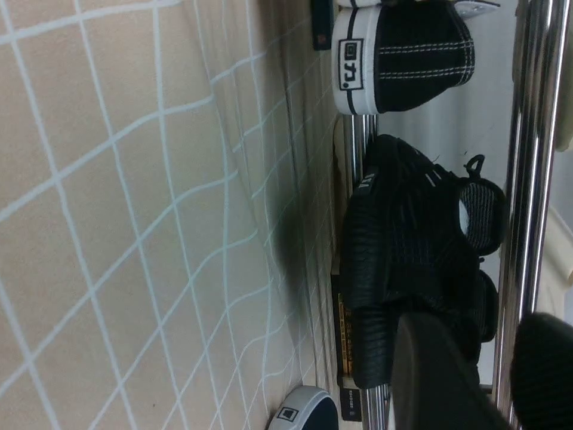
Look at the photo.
(1) Out of the point at (266, 353) and the point at (71, 383), which is closer in?
Solution: the point at (71, 383)
(2) Please tell me the depth of the point at (278, 356) as seen from the camera. [inches] Don't use digits.
Solution: eighteen inches
(3) Estimate the camera's range to the point at (324, 168). [inches] Don't use digits.
Solution: twenty-six inches
(4) How far from the camera would you say the point at (464, 288) is, in inches? Don't use digits.
Solution: sixteen inches
(5) How much farther from the camera is the point at (484, 80) than the point at (148, 38), in inches? Don't use digits.
Solution: twenty-one inches
